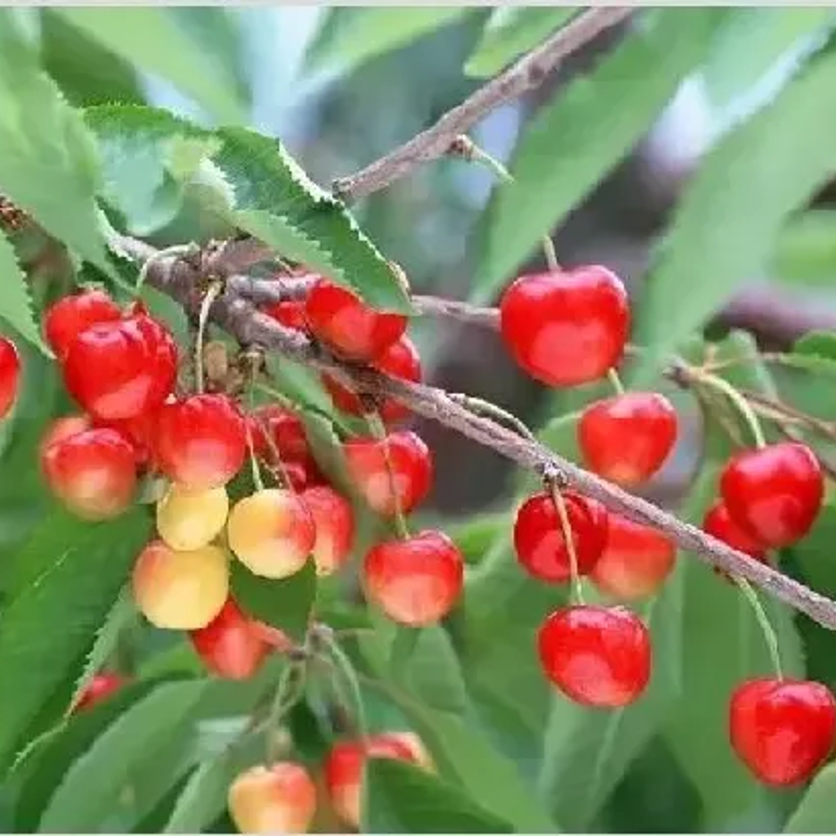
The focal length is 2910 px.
Question: Please report the distance between the lens and the yellow-red blushed cherry seen at (596, 655).
Answer: Maybe 49.9 cm.

Question: How far back from the lens is the red cherry seen at (565, 325)?
Answer: The red cherry seen at (565, 325) sits about 48.5 cm away.

Question: Of the two, the unripe yellow cherry seen at (180, 586) and the surface at (784, 37), which one is farther back?
Answer: The more distant is the unripe yellow cherry seen at (180, 586).

